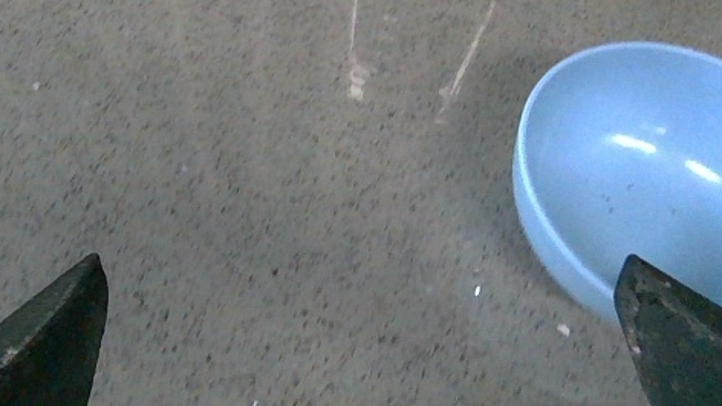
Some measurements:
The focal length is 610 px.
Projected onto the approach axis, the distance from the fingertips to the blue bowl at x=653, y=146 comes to 18.5 cm.
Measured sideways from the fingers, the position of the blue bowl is 16.9 cm to the right.
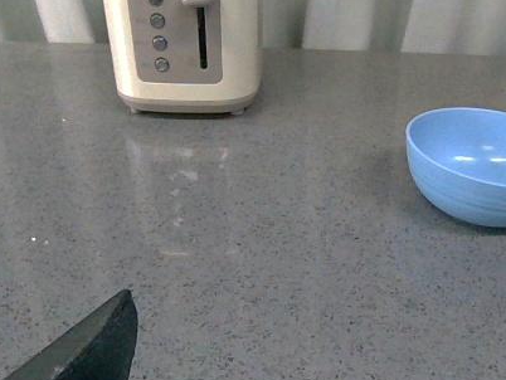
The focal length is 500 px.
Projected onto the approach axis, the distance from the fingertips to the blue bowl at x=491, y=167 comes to 31.9 cm.
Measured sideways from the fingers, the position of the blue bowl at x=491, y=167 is 16.5 cm to the right.
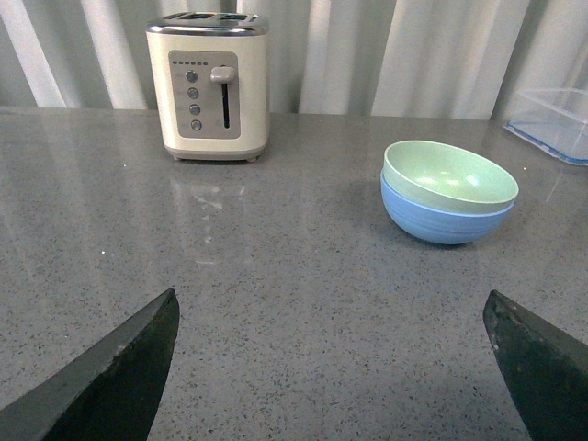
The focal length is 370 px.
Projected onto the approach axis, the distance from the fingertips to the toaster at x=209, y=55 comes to 41.2 cm.
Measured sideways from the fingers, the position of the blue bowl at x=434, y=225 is 12.6 cm to the right.
